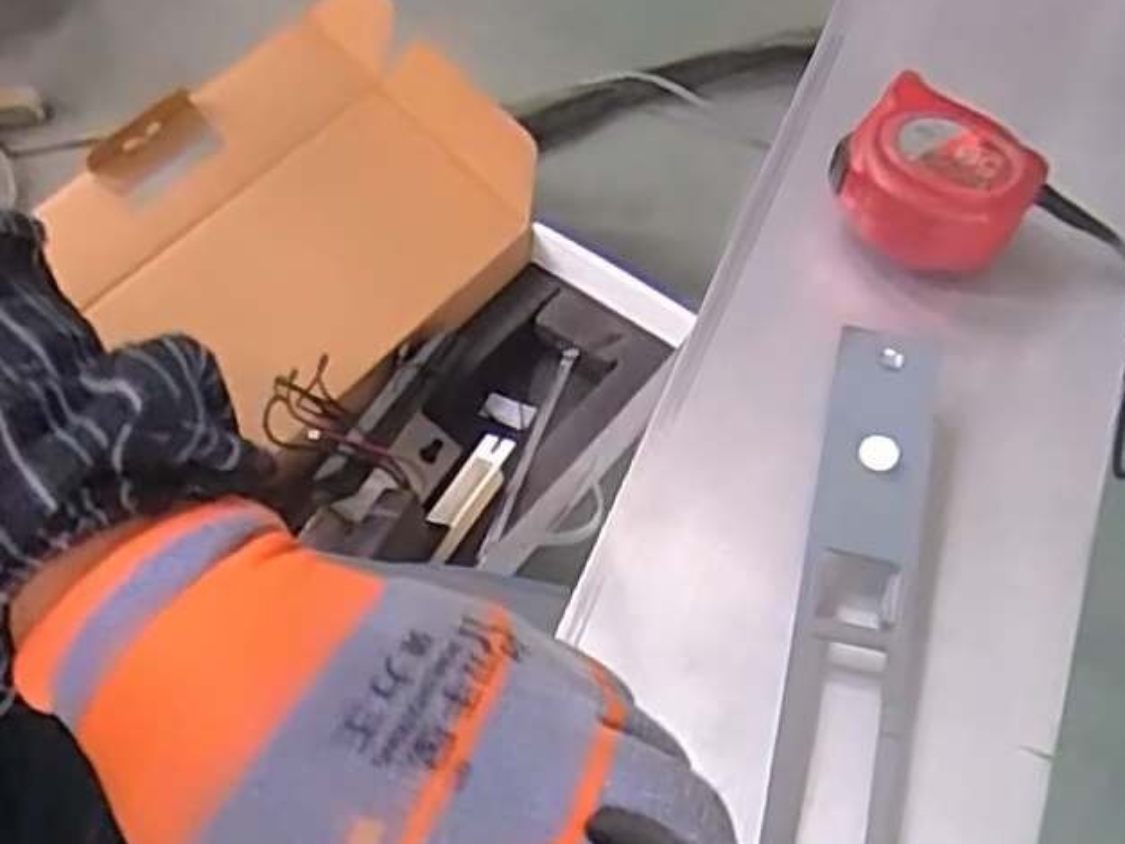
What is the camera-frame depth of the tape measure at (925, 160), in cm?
43.2
